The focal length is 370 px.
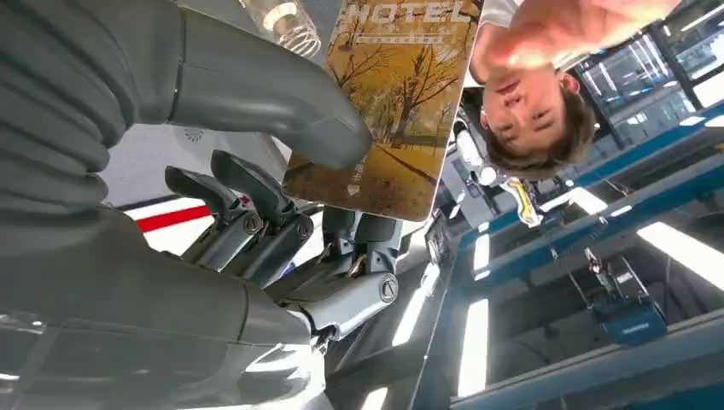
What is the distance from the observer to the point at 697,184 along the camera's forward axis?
2.987 m

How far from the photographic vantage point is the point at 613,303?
75.60 inches

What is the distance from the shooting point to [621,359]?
1985 millimetres

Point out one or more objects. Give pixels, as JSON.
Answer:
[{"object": "hotel card", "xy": [397, 102]}]

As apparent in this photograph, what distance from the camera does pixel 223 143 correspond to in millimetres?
1400

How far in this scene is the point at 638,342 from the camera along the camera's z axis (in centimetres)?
187.3

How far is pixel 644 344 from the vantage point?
6.349 feet
